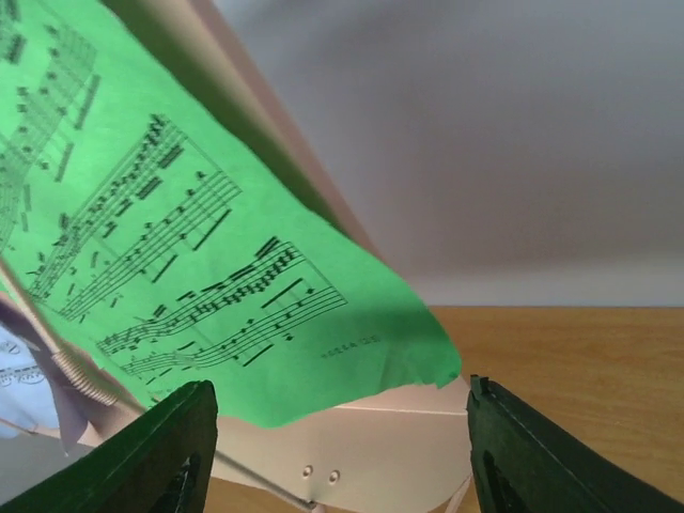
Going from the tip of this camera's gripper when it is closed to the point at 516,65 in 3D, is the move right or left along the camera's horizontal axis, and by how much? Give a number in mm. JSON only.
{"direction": "right", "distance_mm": 174}

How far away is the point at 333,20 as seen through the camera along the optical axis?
461 millimetres

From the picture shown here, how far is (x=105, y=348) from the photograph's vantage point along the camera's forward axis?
0.627ft

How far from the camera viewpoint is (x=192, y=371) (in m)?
0.165

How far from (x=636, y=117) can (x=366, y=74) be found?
0.282 meters

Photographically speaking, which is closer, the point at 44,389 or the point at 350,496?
the point at 350,496

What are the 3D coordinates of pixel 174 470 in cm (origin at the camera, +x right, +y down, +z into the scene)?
(-2.9, 3.9, 7.5)

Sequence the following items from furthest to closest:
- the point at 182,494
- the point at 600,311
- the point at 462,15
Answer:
the point at 600,311 > the point at 462,15 > the point at 182,494

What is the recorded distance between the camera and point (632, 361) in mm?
530

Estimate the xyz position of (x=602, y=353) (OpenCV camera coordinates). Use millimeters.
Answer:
(353, 134, 558)

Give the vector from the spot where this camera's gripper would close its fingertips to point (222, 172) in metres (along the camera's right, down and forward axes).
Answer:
(-0.029, -0.053, 0.007)

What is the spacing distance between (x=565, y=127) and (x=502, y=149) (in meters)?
0.069

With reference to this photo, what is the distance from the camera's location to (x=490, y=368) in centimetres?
63.3

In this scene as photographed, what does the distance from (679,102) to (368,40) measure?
0.997 feet

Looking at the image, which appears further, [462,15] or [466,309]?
[466,309]

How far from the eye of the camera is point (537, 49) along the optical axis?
0.393 meters

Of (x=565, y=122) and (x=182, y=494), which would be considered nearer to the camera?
(x=182, y=494)

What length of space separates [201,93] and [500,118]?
0.435 meters

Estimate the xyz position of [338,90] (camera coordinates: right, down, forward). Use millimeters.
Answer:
(-1, -204, 525)

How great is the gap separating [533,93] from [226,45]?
42.0cm

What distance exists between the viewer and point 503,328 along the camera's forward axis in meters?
0.669

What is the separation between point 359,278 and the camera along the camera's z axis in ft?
0.353

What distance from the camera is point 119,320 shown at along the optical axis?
0.166 meters

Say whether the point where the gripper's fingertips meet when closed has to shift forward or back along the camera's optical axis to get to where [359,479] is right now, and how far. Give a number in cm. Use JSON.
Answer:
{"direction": "forward", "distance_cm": 5.4}

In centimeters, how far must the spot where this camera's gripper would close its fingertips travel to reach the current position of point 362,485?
7.0

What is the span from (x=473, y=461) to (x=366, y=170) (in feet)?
1.777

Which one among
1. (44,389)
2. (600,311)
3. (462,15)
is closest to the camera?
(44,389)
